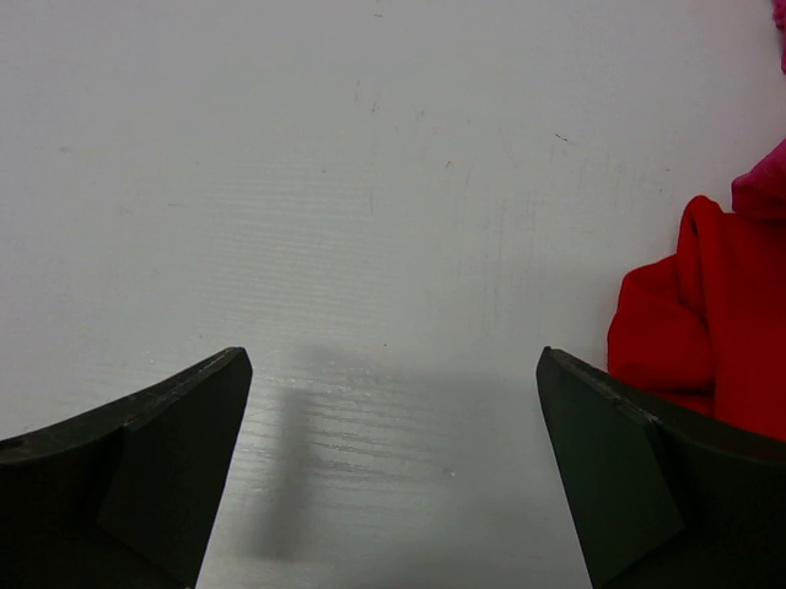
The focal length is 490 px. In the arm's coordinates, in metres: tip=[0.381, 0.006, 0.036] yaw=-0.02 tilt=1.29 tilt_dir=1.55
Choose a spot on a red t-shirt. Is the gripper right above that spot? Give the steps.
Red t-shirt: pixel (711, 319)
Where the gripper would land: (391, 385)
Offset right in the picture ≈ 0.107 m
Offset up in the picture ≈ 0.015 m
Picture right, in the arm's axes = (cos(yaw), sin(yaw)) = (cos(-0.02), sin(-0.02)) = (1.000, -0.020)
Picture up, in the arm's axes = (-sin(yaw), cos(yaw)) = (0.020, 1.000)
Move = offset right × picture right + offset up × picture up = 0.107 × (1.000, -0.020) + 0.015 × (0.020, 1.000) = (0.107, 0.013) m
Goal = tip + move = (0.381, 0.006) + (0.107, 0.013) = (0.488, 0.019) m
Distance to move = √(0.107² + 0.013²) = 0.108 m
Lined up (within 0.02 m)? 0.108 ≥ 0.02, so no
